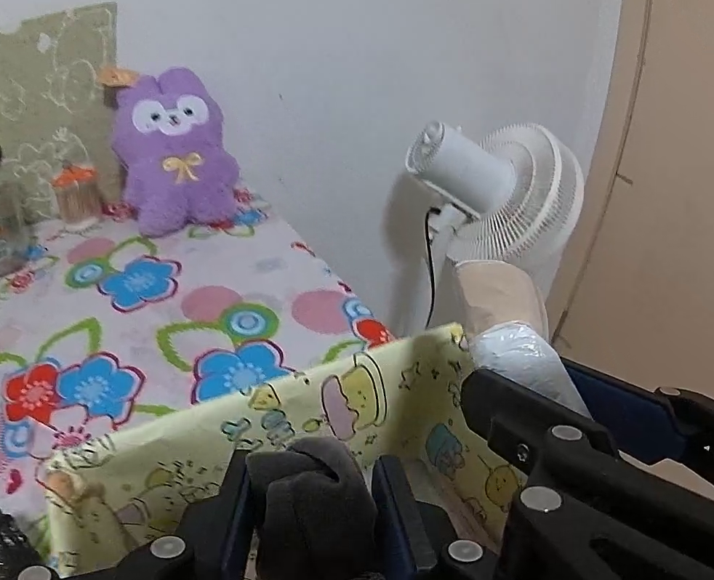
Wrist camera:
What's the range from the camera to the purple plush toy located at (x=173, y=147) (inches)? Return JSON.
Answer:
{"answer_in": 17.9}
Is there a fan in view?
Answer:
Yes, a white one.
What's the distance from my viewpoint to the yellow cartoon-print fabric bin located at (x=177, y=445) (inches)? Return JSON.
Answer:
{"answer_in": 5.9}
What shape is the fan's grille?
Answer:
The fan's grille is round.
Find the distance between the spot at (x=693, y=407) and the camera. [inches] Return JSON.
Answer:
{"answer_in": 3.9}
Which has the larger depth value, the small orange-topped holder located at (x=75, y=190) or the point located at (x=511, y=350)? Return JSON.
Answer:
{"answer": "small orange-topped holder"}
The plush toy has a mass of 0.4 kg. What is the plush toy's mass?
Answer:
0.4 kg
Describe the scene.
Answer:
A gripper holds a dark grey cloth over an open yellow container printed with cartoons. Behind it, a plush toy sits on a surface covered with a floral cloth. A white fan stands near the wall on the right.
